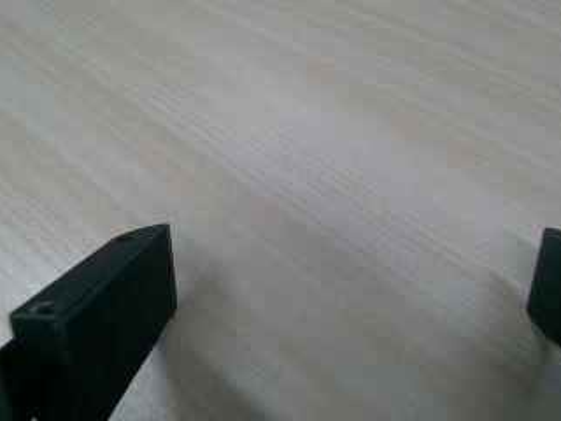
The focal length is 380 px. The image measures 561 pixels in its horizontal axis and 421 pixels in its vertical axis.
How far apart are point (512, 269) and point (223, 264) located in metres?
0.079

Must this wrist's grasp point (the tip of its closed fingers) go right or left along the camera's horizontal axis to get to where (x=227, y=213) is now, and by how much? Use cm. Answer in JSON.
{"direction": "left", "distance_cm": 3.4}

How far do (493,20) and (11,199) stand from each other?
0.594 feet

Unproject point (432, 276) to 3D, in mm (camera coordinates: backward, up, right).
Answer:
(-100, -18, 41)

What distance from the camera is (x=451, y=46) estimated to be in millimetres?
138

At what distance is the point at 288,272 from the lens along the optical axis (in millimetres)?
103

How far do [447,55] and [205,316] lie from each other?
0.402 feet

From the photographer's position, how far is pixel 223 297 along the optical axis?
0.336 ft

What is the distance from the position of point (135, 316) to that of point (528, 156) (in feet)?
0.387

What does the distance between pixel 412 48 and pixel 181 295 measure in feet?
0.386

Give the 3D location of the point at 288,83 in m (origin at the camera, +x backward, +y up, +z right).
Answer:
(-0.135, 0.045, 0.003)

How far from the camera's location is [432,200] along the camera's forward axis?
4.31 inches

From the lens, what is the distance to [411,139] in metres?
0.120

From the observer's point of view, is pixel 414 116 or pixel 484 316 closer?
pixel 484 316

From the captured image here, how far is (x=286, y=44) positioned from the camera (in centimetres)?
14.4

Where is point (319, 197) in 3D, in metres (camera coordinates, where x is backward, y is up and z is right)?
(-0.113, 0.004, 0.012)

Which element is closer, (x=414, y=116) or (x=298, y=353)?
(x=298, y=353)

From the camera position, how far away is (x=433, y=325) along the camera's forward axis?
94 millimetres

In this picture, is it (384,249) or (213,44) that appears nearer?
(384,249)

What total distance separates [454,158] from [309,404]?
8.2 centimetres

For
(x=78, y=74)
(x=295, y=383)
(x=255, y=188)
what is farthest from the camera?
(x=78, y=74)

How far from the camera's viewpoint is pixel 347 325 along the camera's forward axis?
96 millimetres

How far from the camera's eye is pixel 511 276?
98 mm

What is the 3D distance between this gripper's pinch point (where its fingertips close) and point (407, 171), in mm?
28

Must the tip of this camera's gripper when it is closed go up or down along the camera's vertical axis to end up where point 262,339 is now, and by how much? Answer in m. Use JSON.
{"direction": "down", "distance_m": 0.026}

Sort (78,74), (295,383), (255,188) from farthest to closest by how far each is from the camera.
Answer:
(78,74) > (255,188) > (295,383)

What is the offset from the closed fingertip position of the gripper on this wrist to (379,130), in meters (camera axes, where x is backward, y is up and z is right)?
(-0.011, 0.033, 0.014)
